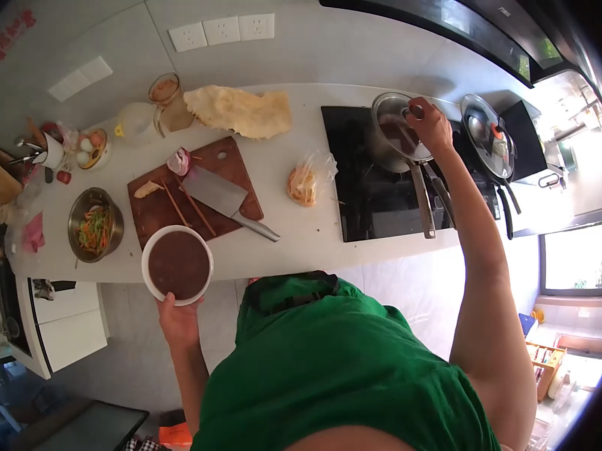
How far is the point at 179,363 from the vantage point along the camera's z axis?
0.315 meters

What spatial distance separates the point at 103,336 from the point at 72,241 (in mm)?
1218

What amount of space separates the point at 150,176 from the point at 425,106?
0.703 meters

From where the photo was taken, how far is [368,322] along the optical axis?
237 mm

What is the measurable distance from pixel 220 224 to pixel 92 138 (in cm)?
53.1

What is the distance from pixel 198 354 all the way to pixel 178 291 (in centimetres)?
12.8

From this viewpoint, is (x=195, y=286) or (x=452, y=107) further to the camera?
(x=452, y=107)

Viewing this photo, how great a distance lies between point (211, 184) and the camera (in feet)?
1.866

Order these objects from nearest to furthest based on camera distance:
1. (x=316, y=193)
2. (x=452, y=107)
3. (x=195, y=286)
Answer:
(x=195, y=286) → (x=316, y=193) → (x=452, y=107)

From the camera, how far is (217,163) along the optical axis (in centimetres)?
58.6

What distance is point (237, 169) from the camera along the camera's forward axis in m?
0.590

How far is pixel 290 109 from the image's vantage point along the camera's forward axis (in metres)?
0.653

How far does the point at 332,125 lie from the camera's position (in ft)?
2.151

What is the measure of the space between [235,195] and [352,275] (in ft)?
3.467

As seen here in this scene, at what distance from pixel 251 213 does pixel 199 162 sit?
212 millimetres

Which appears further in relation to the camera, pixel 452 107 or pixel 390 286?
pixel 390 286

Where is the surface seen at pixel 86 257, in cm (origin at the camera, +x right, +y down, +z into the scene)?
(-59.8, 9.3, 43.6)

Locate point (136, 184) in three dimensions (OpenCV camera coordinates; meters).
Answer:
(-0.464, -0.117, 0.529)

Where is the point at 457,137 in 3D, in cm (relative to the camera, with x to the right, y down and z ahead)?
(57.7, -31.6, 65.4)

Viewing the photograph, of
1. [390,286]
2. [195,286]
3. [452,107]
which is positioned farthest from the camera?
[390,286]

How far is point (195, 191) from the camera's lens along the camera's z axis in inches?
21.98

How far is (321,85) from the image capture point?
0.686m

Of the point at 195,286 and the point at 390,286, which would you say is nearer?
the point at 195,286
